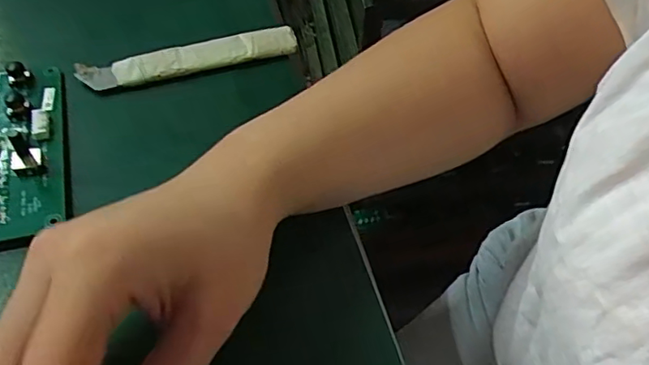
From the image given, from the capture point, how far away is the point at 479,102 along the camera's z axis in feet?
1.091

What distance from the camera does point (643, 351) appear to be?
0.626 feet

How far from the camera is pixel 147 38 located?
520 millimetres

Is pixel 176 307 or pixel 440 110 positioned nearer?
pixel 176 307

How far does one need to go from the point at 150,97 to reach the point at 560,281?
247mm

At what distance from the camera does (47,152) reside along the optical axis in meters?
0.303

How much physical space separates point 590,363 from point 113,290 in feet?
0.559

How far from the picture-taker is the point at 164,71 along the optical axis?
0.344m

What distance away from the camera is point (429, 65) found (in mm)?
323

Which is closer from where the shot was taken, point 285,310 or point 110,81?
point 285,310

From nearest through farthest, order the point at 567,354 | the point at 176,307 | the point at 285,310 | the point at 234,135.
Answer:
the point at 176,307, the point at 567,354, the point at 234,135, the point at 285,310

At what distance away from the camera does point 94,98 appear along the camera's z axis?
1.100ft

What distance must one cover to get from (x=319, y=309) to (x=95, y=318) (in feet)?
0.475

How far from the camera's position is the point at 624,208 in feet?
0.668

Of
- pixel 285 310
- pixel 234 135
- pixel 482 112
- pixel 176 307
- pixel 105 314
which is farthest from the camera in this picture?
pixel 482 112

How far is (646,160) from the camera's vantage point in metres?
0.201

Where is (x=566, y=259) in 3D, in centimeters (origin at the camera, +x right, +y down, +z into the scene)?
(9.5, 3.0, 22.1)

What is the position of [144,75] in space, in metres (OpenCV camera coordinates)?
(-0.109, -0.065, 0.341)

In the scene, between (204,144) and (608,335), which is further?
(204,144)

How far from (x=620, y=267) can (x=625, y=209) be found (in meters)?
0.021

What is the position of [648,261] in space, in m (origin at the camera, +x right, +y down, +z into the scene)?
(0.110, 0.027, 0.191)

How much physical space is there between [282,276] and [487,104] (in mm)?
160

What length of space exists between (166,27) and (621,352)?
447 millimetres
